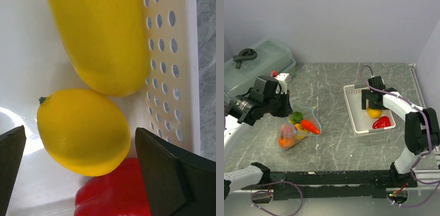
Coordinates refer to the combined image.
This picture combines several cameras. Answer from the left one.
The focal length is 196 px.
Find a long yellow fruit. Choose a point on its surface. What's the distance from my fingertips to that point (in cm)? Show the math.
Where the fingertips would meet: pixel (80, 131), depth ≈ 14.9 cm
Long yellow fruit: pixel (103, 43), depth ≈ 12.5 cm
Forward = object depth − fingertip depth = 12.5 − 14.9 = -2.4 cm
Right of the fingertips ≈ 1.5 cm
Down from the fingertips ≈ -6.0 cm
Total distance = √(forward² + right² + down²) = √((-2.4)² + 1.5² + (-6.0)²) = 6.6 cm
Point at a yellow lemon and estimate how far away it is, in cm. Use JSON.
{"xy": [82, 130], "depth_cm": 14.1}
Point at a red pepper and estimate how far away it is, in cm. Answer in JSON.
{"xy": [114, 191], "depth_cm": 17.4}
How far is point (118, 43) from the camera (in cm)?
12.7
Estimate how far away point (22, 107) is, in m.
0.188
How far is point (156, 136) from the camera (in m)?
0.118
